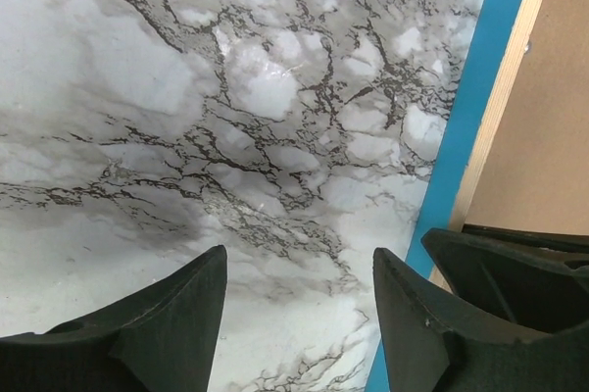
how far ahead along the gripper direction is the brown backing board @ (554, 175)
Use a full sentence.
Answer:
Measured along the approach axis, the fingertips are short of the brown backing board @ (554, 175) by 10.3 centimetres.
Whether the brown backing board @ (554, 175) is to the gripper's right. True or false?
Answer:
true
